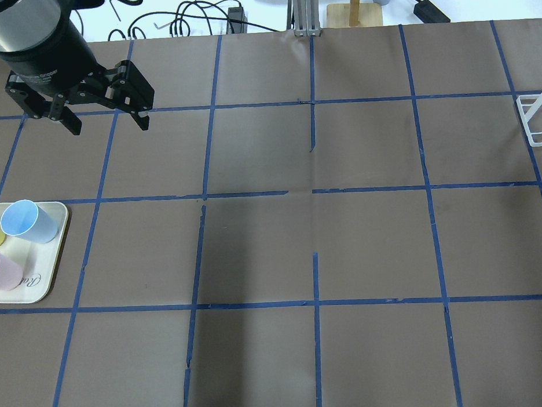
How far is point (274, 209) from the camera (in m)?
0.871
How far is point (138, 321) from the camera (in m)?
0.788
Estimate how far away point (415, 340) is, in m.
0.747
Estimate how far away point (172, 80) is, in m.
1.038
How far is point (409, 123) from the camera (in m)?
0.942
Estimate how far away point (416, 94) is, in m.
0.977
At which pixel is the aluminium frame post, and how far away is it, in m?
(306, 2), 0.972 m
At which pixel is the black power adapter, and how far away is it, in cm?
(425, 10), 116.4 cm
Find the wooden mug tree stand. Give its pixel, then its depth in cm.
(354, 13), 114.1 cm
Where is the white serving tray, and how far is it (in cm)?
(38, 263), 84.6 cm
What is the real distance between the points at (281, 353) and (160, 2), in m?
1.120
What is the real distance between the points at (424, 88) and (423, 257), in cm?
42.2
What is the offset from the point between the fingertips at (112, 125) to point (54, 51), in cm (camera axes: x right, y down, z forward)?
2.1, -4.2, -15.7
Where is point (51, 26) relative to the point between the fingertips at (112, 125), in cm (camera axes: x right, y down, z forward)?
2.6, -6.0, -17.0
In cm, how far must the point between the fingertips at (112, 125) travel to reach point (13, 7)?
21.4
